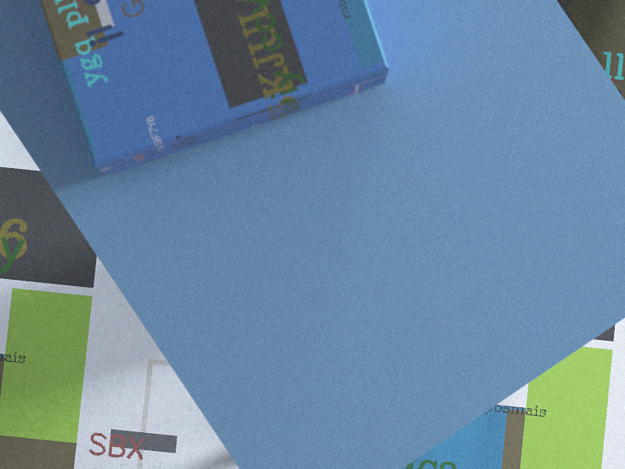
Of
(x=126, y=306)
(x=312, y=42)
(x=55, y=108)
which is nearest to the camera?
(x=312, y=42)

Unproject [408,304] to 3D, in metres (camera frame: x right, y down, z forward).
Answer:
(0.029, 0.021, 0.578)

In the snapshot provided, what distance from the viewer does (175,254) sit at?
0.58 m

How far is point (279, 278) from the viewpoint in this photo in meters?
0.58

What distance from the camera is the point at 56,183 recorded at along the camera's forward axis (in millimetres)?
579

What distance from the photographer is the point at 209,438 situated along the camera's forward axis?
1180mm

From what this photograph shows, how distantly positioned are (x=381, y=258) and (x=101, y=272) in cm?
62.5

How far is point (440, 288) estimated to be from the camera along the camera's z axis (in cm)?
57.8

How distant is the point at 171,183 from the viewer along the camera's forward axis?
0.58 metres

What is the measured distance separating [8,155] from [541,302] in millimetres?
667

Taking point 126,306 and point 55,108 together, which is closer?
point 55,108

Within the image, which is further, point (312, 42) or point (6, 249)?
point (6, 249)

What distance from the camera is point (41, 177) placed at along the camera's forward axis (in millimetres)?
1187

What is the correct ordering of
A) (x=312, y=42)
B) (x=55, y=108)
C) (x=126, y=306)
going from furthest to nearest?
1. (x=126, y=306)
2. (x=55, y=108)
3. (x=312, y=42)

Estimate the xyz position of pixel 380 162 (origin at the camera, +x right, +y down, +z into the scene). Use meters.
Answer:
(0.021, -0.022, 0.580)

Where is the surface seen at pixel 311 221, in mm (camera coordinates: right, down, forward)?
(0, -4, 579)

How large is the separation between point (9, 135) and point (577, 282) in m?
0.67

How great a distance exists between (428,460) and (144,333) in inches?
7.65

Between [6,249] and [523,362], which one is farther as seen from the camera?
[6,249]

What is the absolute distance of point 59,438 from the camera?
1.18 meters

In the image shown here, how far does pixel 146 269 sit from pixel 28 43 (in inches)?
3.08

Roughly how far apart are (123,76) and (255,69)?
0.125 ft

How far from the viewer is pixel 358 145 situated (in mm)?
580
